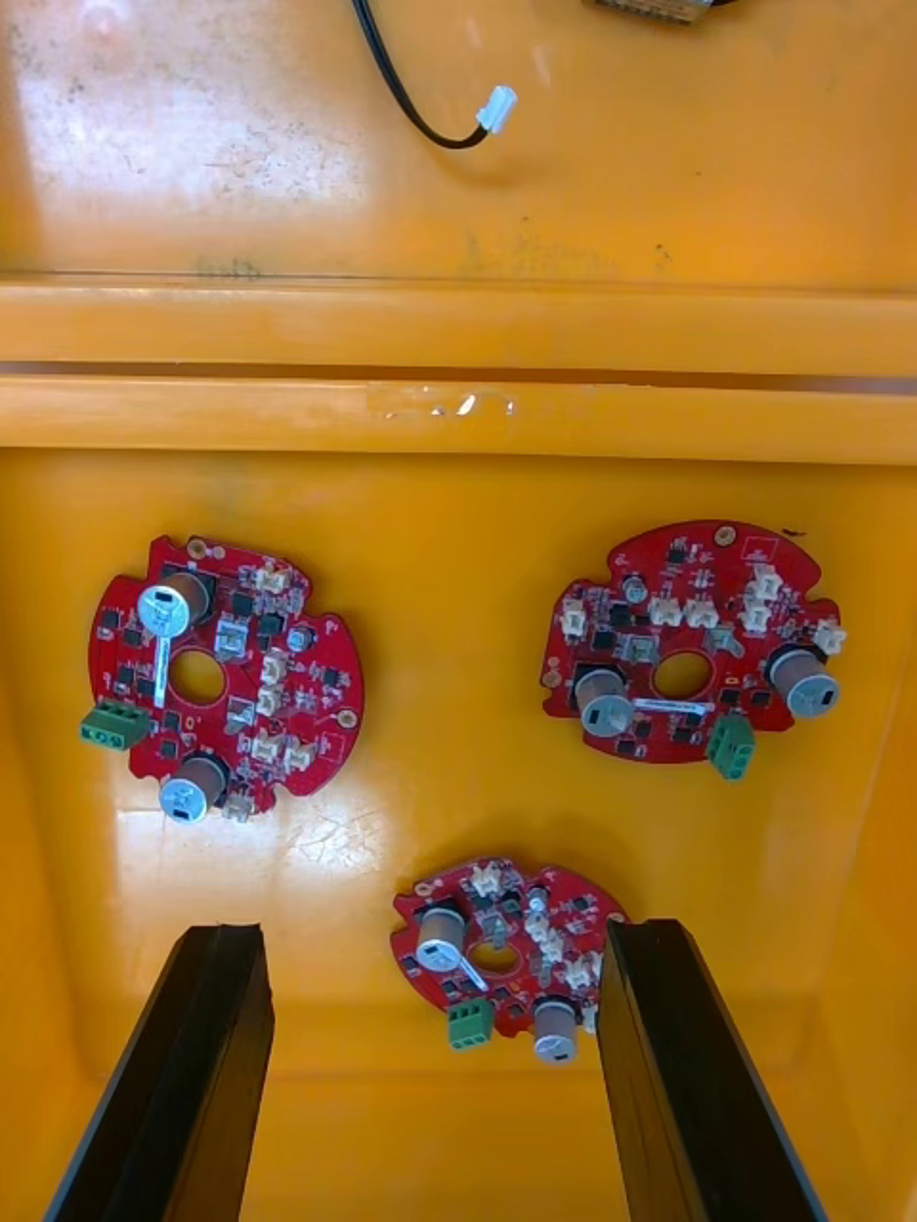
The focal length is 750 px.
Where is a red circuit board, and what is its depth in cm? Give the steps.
Position in the image: (319, 694)
Opposite edges: (93, 624), (360, 724)
Apparent size = √((360 - 93)² + (724 - 624)²) = 285 px
True size ≈ 9.1 cm
Depth = focal length · true size / apparent size = 750 · 9.1 / 285 = 23.9 cm
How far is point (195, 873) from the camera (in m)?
0.276
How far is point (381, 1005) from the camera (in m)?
0.300
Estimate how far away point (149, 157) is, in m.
0.197
